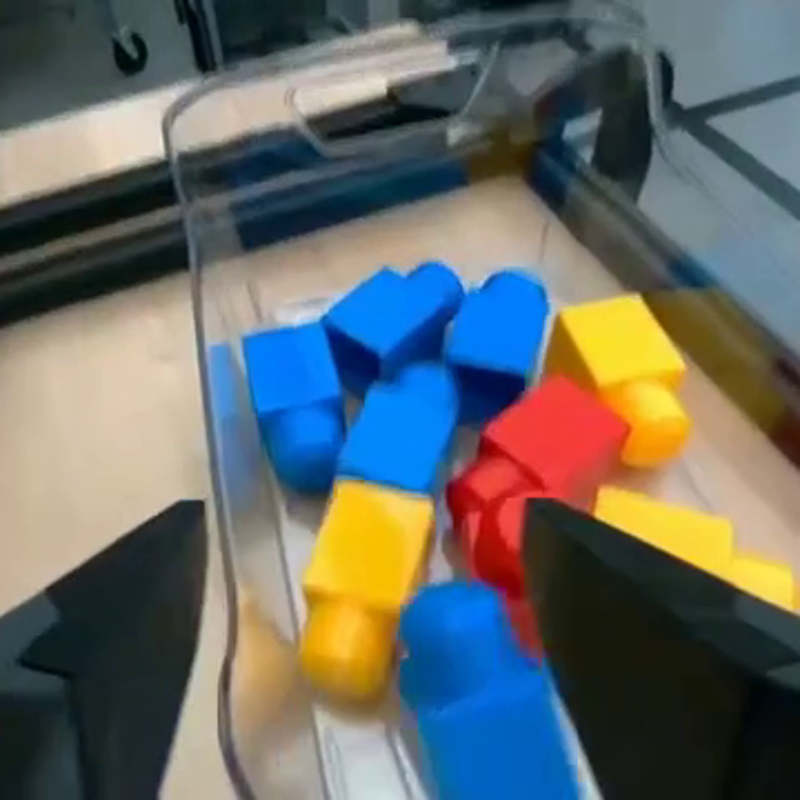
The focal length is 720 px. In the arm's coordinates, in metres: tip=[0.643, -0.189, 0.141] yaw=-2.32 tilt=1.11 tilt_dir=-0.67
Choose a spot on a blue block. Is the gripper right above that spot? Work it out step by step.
Blue block: pixel (483, 694)
Going straight down, the gripper lands at: (403, 775)
Gap right in the image: about 0.021 m
Gap up in the image: about 0.003 m
Image right, in the arm's axes = (cos(yaw), sin(yaw)) = (cos(-2.32), sin(-2.32)) = (-0.681, -0.732)
Image up, in the arm's axes = (-sin(yaw), cos(yaw)) = (0.732, -0.681)
Move = gap right * image right + gap up * image up = 0.021 * (-0.681, -0.732) + 0.003 * (0.732, -0.681) = (-0.012, -0.017) m
New position = tip + move = (0.643, -0.189) + (-0.012, -0.017) = (0.631, -0.206) m
Length of the move = sqrt((-0.012)^2 + (-0.017)^2) = 0.021 m
Lined up (within 0.02 m)? 0.021 >= 0.02, so no
